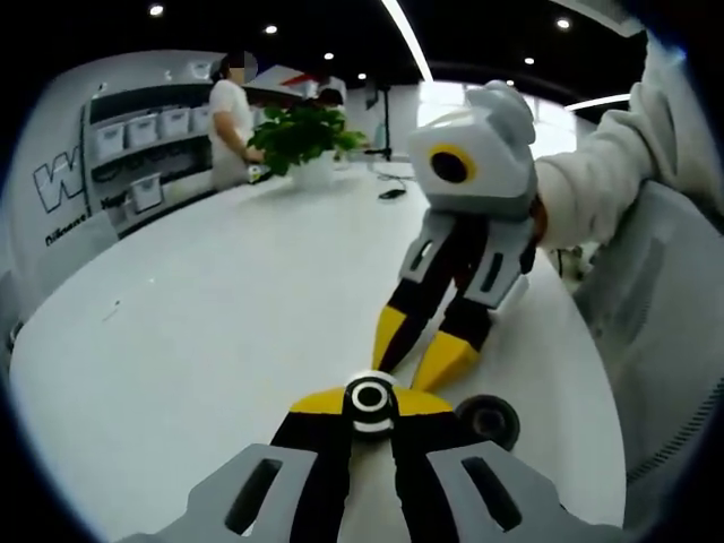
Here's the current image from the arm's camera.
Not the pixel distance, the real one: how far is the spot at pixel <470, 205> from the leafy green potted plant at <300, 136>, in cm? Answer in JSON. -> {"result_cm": 61.9}
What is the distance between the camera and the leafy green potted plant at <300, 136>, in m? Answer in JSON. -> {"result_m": 0.580}
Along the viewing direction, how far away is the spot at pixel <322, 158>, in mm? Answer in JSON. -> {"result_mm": 662}
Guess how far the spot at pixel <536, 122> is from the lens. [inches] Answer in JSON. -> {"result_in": 124.1}
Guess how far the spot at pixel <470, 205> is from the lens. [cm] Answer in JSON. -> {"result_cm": 14.2}
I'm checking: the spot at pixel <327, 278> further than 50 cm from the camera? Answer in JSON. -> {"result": false}
